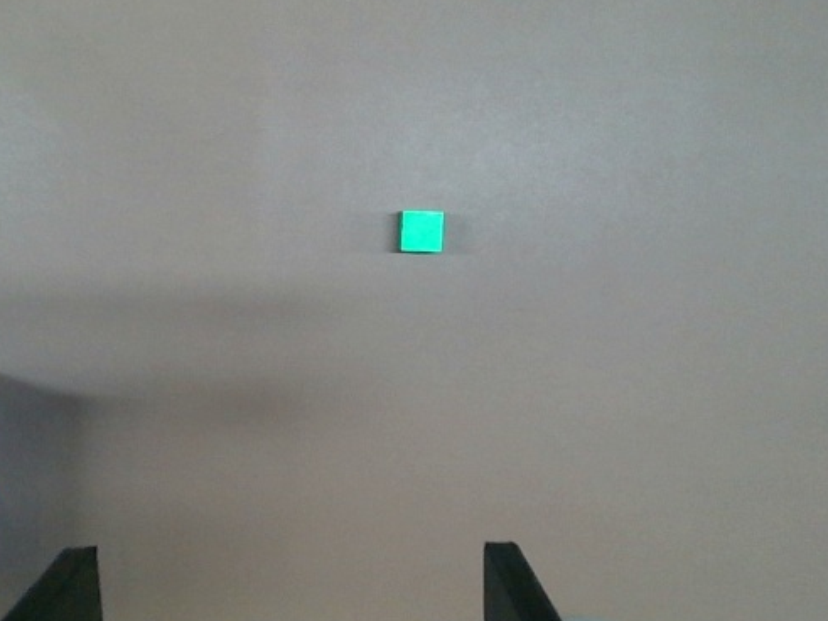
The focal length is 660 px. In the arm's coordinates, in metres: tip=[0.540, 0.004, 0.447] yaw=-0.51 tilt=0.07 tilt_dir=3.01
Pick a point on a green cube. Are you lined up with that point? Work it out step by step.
Green cube: at (420, 226)
Where the gripper would land: (351, 313)
Offset right in the picture: about 0.061 m
Offset up in the picture: about 0.080 m
Picture right, in the arm's axes = (cos(yaw), sin(yaw)) = (cos(-0.51), sin(-0.51)) = (0.873, -0.488)
Picture up, in the arm's axes = (-sin(yaw), cos(yaw)) = (0.488, 0.873)
Move = offset right * picture right + offset up * picture up = 0.061 * (0.873, -0.488) + 0.080 * (0.488, 0.873) = (0.092, 0.040) m
Target = tip + move = (0.540, 0.004) + (0.092, 0.040) = (0.632, 0.044) m
Length of the move = sqrt(0.092^2 + 0.040^2) = 0.100 m
Lined up (within 0.02 m)? 0.100 >= 0.02, so no
